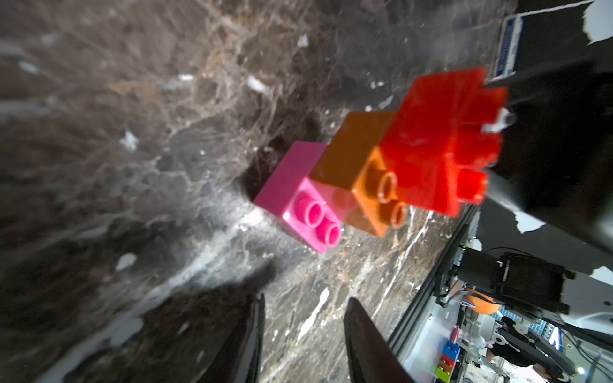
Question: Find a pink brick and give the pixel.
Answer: (298, 186)

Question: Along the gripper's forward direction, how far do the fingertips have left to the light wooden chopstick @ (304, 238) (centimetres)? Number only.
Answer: Not visible.

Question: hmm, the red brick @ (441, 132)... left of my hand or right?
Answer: right

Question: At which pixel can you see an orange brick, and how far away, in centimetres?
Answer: (348, 155), 7.4 cm

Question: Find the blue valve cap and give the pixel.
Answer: Not in the image.

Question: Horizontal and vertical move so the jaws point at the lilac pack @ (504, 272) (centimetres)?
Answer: Can't see any lilac pack.

